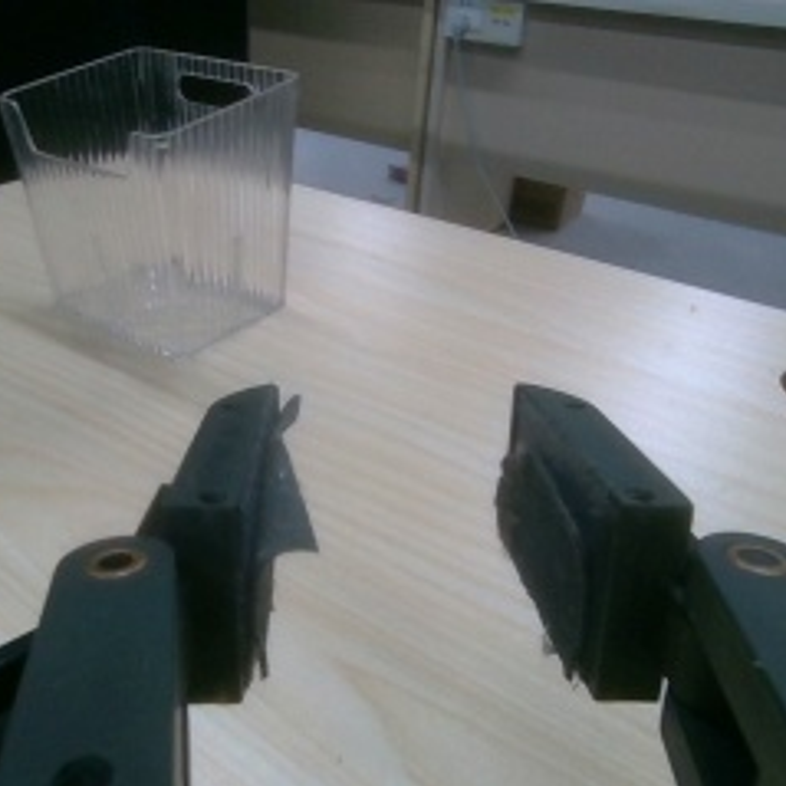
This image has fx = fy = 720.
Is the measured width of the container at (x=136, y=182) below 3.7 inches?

no

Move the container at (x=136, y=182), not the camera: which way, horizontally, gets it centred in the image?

right

